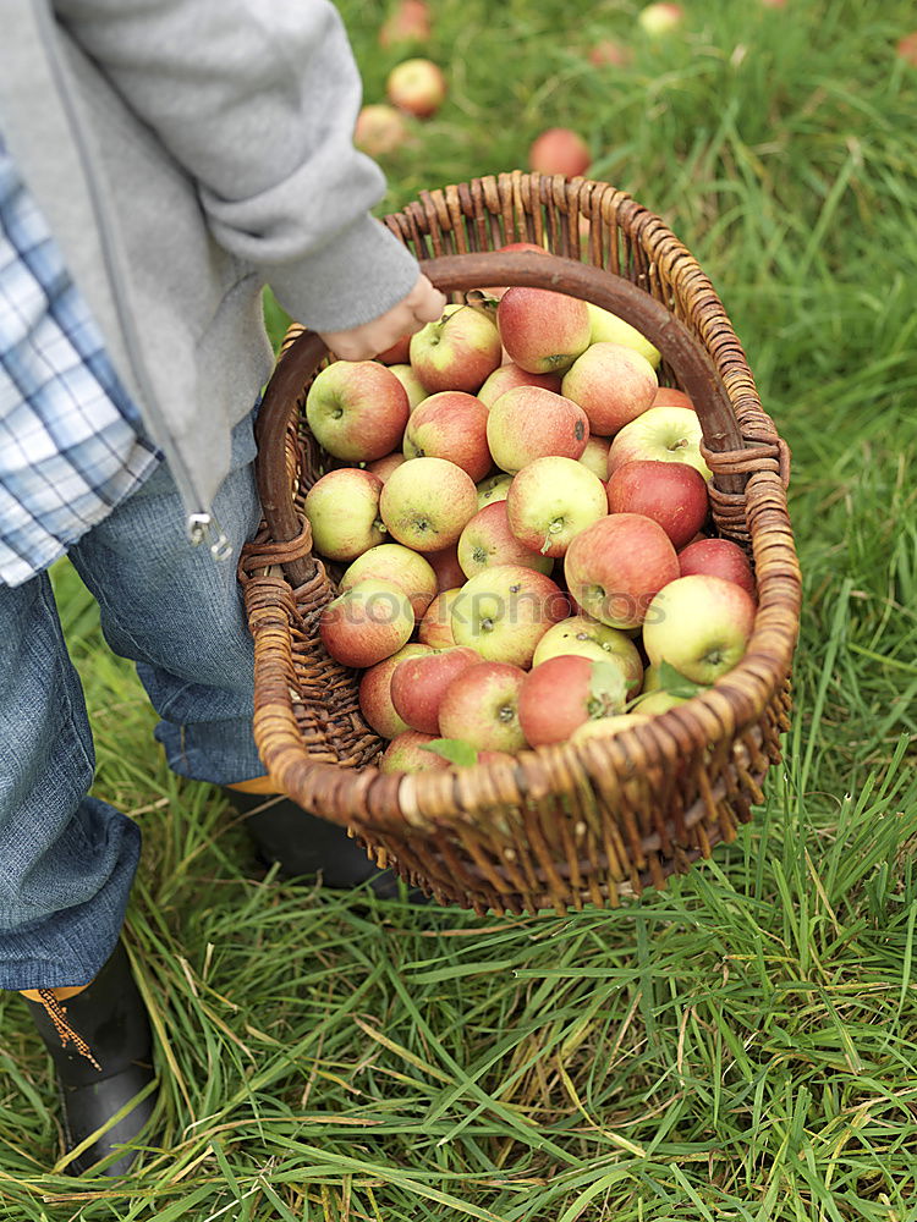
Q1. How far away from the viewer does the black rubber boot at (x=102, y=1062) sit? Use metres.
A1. 1.25

